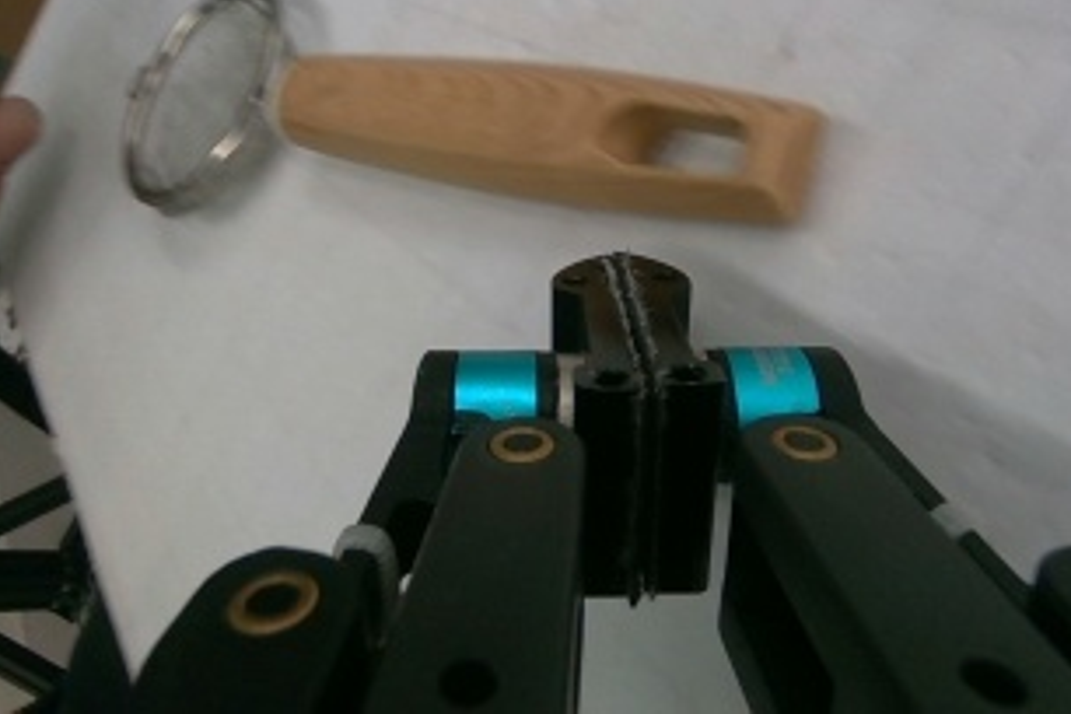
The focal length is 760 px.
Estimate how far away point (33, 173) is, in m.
0.337
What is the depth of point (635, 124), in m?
0.117
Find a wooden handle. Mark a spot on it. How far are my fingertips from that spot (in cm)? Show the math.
Where the fingertips would meet: pixel (595, 337), depth ≈ 11.2 cm
Wooden handle: pixel (523, 127), depth ≈ 12.2 cm
Forward = object depth - fingertip depth = 12.2 - 11.2 = 1.0 cm
Right of the fingertips ≈ -1.1 cm
Down from the fingertips ≈ -3.3 cm
Straight-line distance = sqrt(forward^2 + right^2 + down^2) = sqrt(1.0^2 + (-1.1)^2 + (-3.3)^2) = 3.6 cm
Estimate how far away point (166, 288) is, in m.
0.222
